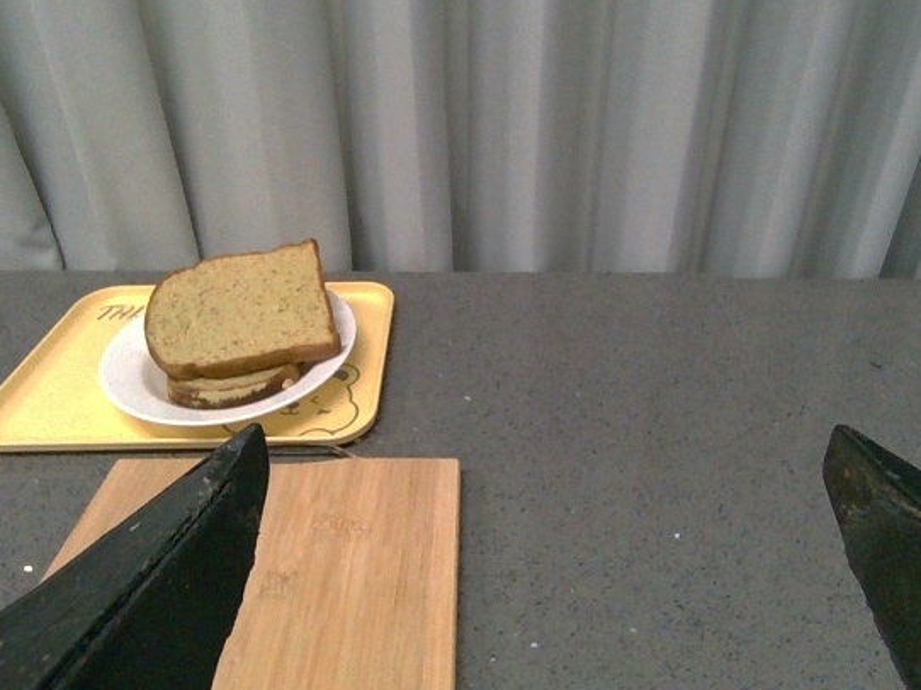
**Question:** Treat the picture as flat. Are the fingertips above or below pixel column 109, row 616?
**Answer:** above

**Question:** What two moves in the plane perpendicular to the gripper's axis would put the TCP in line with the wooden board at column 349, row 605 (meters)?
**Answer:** left: 0.078 meters, down: 0.263 meters

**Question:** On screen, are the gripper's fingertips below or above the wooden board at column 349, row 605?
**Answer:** above

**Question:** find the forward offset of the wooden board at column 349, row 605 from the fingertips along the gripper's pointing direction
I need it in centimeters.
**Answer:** 15.5 centimeters

